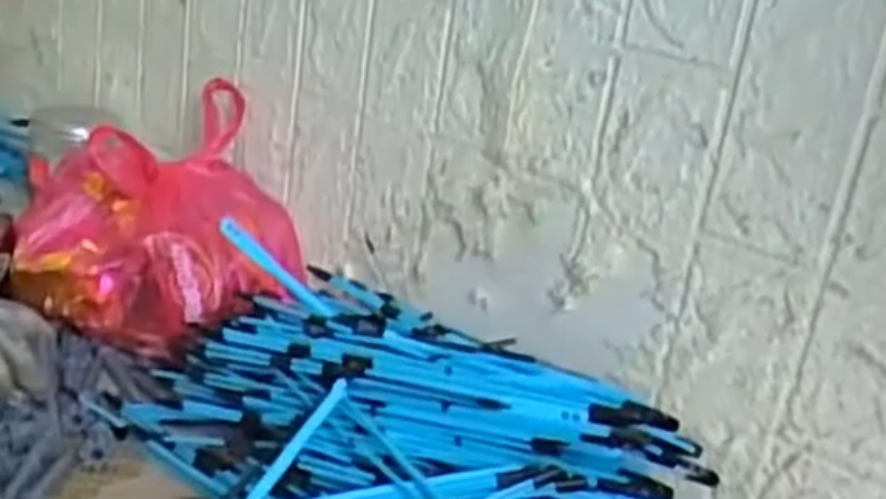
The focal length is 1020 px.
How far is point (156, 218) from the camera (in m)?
0.760
